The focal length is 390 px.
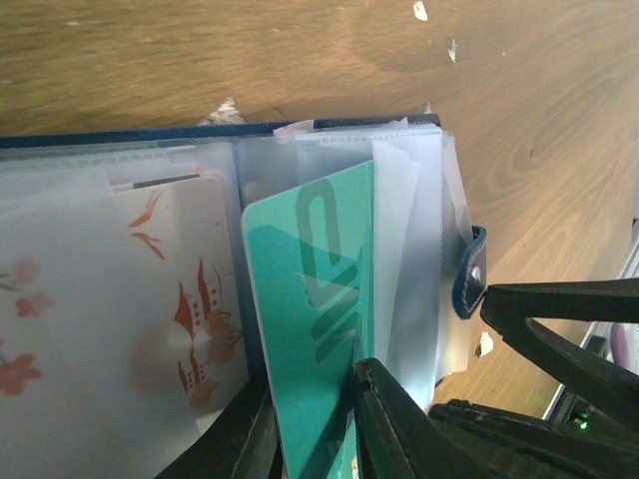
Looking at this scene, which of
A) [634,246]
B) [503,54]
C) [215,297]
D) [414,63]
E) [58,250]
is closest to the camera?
[58,250]

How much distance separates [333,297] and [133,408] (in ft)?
0.146

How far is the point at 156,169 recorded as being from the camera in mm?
72

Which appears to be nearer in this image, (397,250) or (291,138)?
(291,138)

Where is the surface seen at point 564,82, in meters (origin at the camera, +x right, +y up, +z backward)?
(0.140, 0.092, -0.220)

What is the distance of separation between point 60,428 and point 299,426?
0.138 ft

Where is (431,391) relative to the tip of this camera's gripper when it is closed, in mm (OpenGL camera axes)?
(38, -17, -38)

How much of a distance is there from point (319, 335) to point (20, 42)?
7.0 centimetres

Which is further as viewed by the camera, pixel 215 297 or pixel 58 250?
pixel 215 297

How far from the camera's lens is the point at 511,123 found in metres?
0.180

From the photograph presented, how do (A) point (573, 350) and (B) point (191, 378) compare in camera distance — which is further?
(A) point (573, 350)

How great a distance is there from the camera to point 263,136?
0.292 feet

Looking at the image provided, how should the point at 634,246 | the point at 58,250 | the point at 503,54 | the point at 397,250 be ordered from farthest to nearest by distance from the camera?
the point at 634,246, the point at 503,54, the point at 397,250, the point at 58,250

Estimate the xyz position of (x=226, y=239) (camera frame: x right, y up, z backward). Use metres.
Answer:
(-0.019, 0.001, -0.082)

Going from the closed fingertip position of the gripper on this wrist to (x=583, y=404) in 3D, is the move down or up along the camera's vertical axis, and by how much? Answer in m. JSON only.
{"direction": "down", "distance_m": 0.090}

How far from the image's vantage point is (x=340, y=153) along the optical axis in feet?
0.295

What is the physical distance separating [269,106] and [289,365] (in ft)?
0.189

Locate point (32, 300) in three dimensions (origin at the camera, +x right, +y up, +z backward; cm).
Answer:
(-4.5, -0.9, -6.1)

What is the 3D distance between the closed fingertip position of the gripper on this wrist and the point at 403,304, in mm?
34

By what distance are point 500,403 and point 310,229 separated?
20.1 cm

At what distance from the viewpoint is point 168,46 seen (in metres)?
0.074

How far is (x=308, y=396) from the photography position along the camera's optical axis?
0.256 feet

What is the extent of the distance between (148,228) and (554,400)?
13.03 inches

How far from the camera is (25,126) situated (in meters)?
0.061

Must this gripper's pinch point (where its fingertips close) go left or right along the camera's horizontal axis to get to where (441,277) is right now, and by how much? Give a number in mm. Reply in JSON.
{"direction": "right", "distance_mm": 38}

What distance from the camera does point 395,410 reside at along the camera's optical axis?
6.7cm

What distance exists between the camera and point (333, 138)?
3.50 inches
